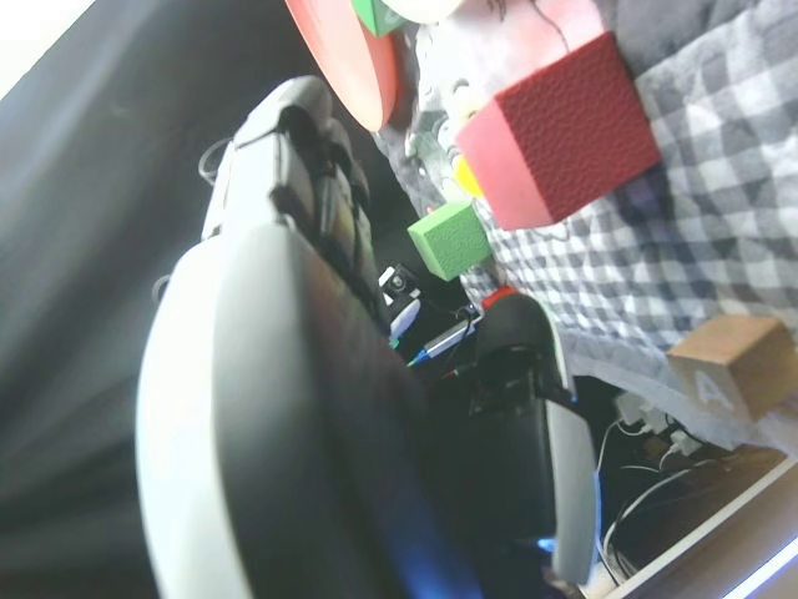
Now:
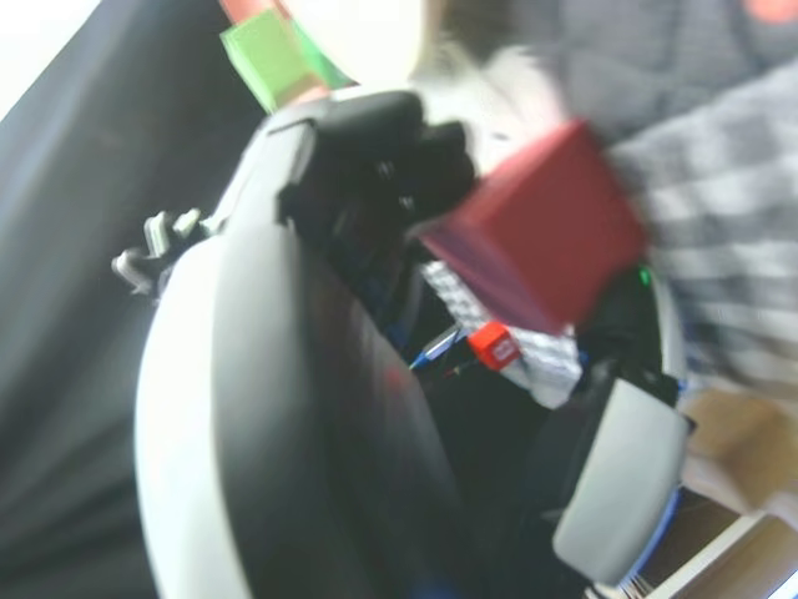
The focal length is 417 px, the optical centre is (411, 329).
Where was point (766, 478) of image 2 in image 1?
[772, 386]
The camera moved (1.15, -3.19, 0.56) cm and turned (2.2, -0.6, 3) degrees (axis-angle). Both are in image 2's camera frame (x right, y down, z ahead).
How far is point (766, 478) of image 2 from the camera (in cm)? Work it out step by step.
Same point in image 1: (772, 386)
Lens distortion: too large to triangulate
Estimated depth: about 13.9 cm
